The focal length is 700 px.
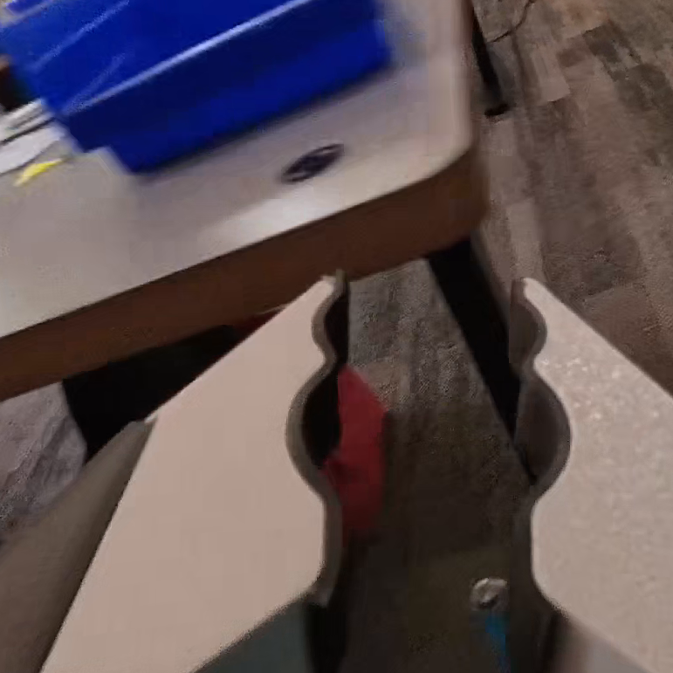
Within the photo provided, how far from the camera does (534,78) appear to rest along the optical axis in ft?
7.400

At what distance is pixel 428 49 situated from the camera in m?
0.404

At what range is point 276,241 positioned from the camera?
0.292 m

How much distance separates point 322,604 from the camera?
7.1cm

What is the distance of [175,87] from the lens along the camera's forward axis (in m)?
0.426

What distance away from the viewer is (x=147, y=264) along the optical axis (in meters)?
0.330

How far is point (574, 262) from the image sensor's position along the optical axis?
1391 millimetres

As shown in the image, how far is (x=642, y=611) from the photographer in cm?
6.6

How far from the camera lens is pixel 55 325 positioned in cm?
33.3

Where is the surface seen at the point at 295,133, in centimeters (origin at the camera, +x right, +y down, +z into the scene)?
(-1.9, -11.1, 38.7)
